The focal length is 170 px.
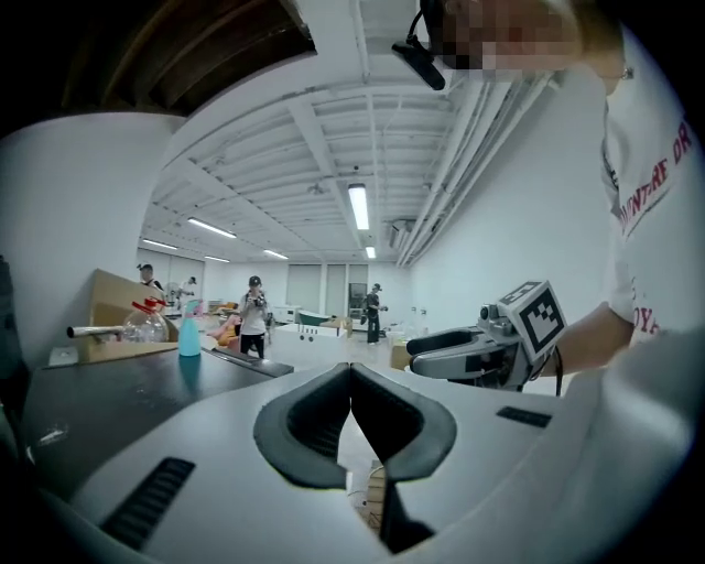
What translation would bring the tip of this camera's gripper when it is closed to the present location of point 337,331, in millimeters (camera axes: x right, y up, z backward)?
(-259, -956, -3222)

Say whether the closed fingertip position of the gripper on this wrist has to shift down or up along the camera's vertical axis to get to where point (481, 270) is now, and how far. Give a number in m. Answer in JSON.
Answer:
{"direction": "up", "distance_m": 0.177}

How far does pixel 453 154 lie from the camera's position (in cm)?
99.3

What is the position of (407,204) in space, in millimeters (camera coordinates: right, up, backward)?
(947, 1291, -2532)

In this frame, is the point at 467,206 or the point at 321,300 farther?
the point at 321,300

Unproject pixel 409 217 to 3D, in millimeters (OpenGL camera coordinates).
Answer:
(1143, 1245, -2987)

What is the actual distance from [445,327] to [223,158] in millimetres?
3882

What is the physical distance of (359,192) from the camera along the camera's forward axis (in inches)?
69.08

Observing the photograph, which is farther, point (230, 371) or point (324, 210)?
point (324, 210)

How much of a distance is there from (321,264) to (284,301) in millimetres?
1515

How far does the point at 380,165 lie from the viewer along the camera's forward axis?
1714 millimetres

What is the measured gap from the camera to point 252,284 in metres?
2.01

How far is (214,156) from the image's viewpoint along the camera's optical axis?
53.96 inches

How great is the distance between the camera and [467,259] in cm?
178.9

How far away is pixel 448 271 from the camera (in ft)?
7.62

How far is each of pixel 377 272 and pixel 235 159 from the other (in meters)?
3.92

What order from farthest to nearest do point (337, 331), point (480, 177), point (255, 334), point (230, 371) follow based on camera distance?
point (337, 331), point (255, 334), point (480, 177), point (230, 371)

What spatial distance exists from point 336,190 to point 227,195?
1799 mm

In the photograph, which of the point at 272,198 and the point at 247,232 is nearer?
the point at 272,198

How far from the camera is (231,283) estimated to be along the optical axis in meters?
4.49

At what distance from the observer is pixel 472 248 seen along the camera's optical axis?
168.4cm

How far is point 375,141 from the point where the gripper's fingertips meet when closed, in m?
1.62

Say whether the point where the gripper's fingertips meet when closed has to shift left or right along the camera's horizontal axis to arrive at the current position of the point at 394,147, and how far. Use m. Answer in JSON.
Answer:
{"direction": "right", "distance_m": 0.457}

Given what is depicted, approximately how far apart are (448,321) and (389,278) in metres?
2.27

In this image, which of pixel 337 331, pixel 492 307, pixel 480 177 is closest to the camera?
pixel 492 307

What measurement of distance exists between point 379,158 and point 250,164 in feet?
5.17

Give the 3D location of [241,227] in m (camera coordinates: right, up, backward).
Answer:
(-2.540, 1.287, -3.416)
